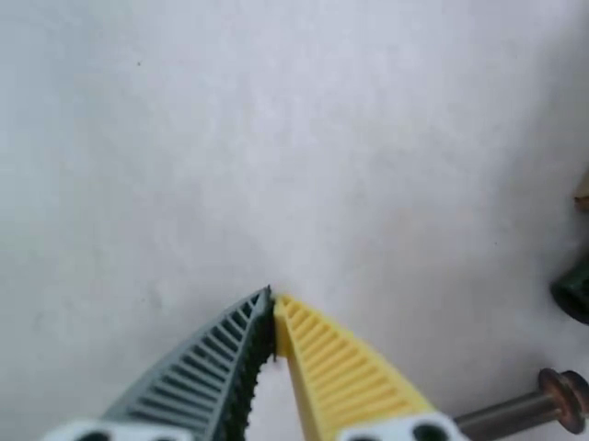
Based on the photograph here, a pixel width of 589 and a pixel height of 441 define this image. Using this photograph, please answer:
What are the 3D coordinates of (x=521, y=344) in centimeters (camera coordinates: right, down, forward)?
(8.5, 4.6, 15.6)

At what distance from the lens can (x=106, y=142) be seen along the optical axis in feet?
0.538

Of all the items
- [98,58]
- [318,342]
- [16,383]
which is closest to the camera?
[318,342]

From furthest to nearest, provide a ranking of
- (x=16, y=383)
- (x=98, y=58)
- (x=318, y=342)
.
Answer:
1. (x=98, y=58)
2. (x=16, y=383)
3. (x=318, y=342)

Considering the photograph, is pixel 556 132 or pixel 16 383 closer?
pixel 16 383

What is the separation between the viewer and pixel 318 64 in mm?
173

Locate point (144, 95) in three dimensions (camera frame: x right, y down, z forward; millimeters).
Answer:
(-61, -51, 168)

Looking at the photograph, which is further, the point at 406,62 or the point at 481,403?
the point at 406,62

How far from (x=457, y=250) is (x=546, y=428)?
71 mm

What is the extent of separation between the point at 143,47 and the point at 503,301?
0.175m

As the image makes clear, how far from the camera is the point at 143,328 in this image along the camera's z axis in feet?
0.499

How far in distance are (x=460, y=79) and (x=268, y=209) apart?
0.321 ft

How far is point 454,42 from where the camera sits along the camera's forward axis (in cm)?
17.8

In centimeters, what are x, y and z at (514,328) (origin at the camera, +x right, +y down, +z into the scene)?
(8.3, 4.0, 15.7)

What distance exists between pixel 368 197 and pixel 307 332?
0.226ft

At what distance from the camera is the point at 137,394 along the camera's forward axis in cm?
8.8

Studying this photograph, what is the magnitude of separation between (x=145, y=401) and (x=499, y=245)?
5.40 inches

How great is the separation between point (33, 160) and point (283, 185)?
97 mm

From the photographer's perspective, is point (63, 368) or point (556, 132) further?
point (556, 132)

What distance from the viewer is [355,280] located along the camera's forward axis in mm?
158

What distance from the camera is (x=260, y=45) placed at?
174 millimetres

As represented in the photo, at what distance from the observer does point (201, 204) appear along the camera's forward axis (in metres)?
0.161

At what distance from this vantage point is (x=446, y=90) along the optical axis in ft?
0.569
